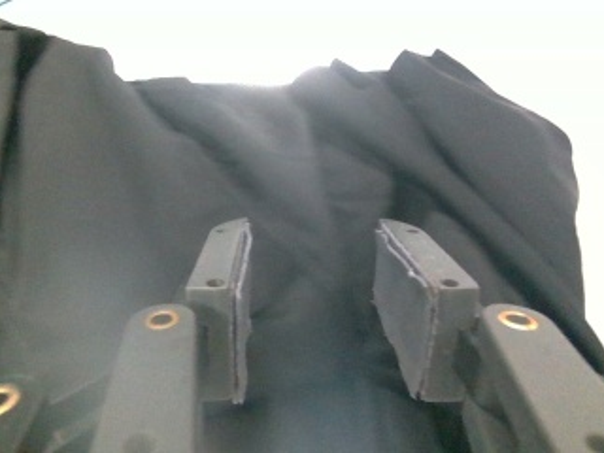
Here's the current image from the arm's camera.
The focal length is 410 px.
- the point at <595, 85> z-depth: 9 in
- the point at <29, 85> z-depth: 8 in
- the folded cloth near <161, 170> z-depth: 7 in
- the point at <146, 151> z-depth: 7 in
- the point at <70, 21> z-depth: 11 in
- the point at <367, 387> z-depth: 5 in
